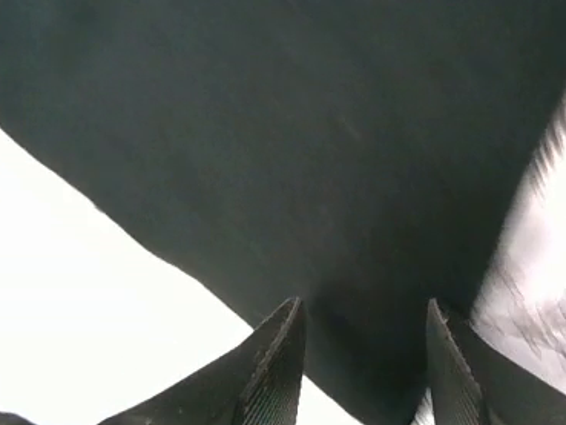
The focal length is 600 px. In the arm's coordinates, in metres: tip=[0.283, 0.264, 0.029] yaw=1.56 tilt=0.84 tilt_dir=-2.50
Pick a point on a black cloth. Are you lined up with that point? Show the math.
Black cloth: pixel (293, 65)
Going straight down, the gripper lands at: (381, 302)
Gap right in the picture ≈ -0.025 m
Gap up in the picture ≈ 0.060 m
Picture right, in the arm's axes = (cos(yaw), sin(yaw)) = (cos(1.56), sin(1.56)) = (0.011, 1.000)
Picture up, in the arm's axes = (-sin(yaw), cos(yaw)) = (-1.000, 0.011)
Move = gap right × picture right + gap up × picture up = -0.025 × (0.011, 1.000) + 0.060 × (-1.000, 0.011) = (-0.060, -0.024) m
Goal = tip + move = (0.283, 0.264) + (-0.060, -0.024) = (0.223, 0.240) m
Length of the move = √((-0.060)² + (-0.024)²) = 0.065 m
Lined up (within 0.02 m)? 0.065 ≥ 0.02, so no
